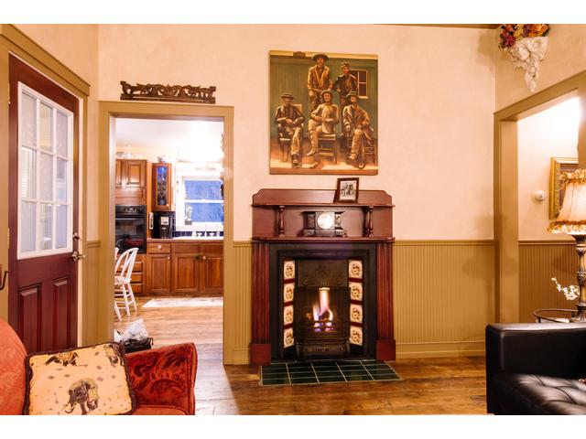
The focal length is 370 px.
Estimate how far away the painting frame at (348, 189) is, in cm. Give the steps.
Opposite edges: (346, 177), (346, 203)
Actual size ≈ 23.2 cm
Size in the image = 203 − 177 = 26 px
Depth = focal length × actual size ÷ size in the image = 370 × 23.2 ÷ 26 = 330.2 cm
